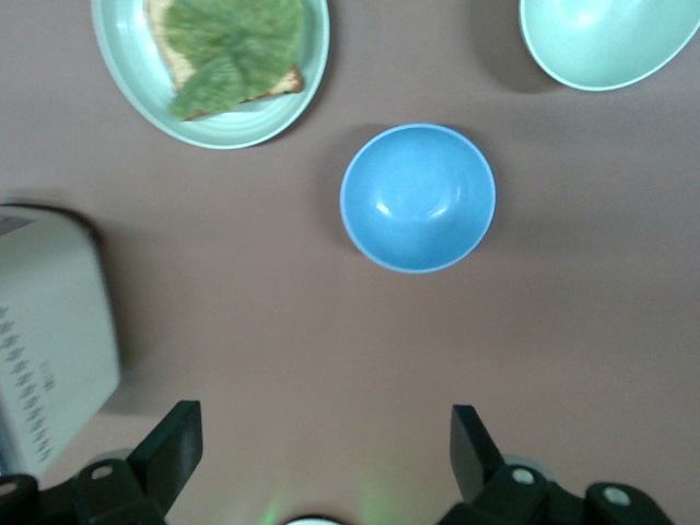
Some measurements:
How far away does the spot at pixel 584,419 sit from the point where this was shot? A rough figure will do.
Answer: 21 in.
Does the spot at pixel 4,281 or the spot at pixel 684,427 sit farther from the camera?
Answer: The spot at pixel 684,427.
how far apart the spot at pixel 684,427 and the spot at pixel 627,305
A rough figure will do.
Answer: 8 in.
Let me know the depth of the spot at pixel 387,490. A rough figure will do.
Answer: 24 in.
Can you tell how far the spot at pixel 627,305 is from the camera? A rough figure will do.
Answer: 18 in.
